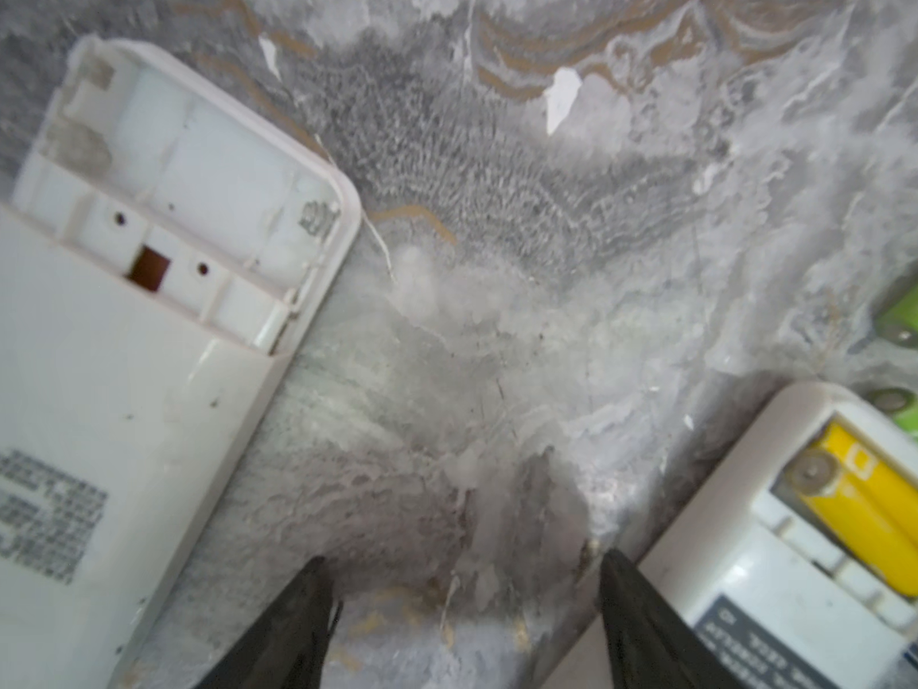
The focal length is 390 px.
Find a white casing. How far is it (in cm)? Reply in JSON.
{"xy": [738, 549], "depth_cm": 8.4}
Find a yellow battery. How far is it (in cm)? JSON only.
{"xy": [826, 489], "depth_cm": 8.4}
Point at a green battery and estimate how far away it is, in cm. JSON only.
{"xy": [895, 400], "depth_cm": 9.4}
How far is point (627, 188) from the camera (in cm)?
8.9
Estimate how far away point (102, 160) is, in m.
0.069
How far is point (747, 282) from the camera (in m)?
0.094
